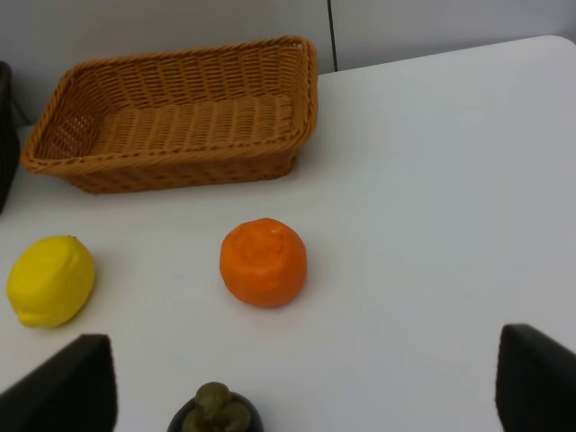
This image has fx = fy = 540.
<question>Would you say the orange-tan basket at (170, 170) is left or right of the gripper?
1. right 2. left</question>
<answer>2</answer>
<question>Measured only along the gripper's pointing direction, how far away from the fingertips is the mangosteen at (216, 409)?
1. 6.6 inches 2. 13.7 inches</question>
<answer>1</answer>
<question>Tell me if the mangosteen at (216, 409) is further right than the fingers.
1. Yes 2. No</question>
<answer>2</answer>
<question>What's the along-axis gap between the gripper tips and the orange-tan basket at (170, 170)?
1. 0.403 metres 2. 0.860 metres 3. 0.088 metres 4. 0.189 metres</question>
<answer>1</answer>
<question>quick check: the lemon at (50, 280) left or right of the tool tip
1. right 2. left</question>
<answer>2</answer>
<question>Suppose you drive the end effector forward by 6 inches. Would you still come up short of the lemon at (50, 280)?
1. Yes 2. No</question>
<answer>1</answer>
